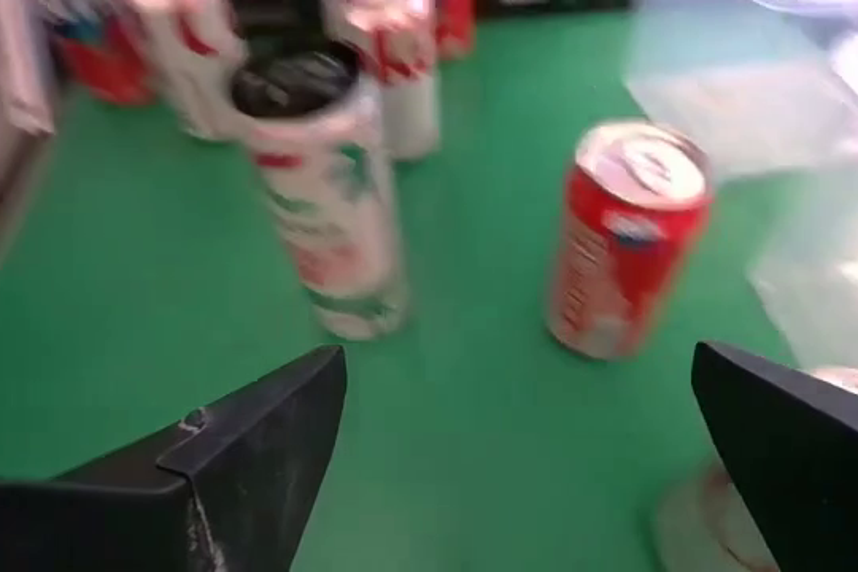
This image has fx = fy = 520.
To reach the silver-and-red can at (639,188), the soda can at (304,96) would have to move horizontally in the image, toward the right.
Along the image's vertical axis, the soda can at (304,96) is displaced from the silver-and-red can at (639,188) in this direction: up.
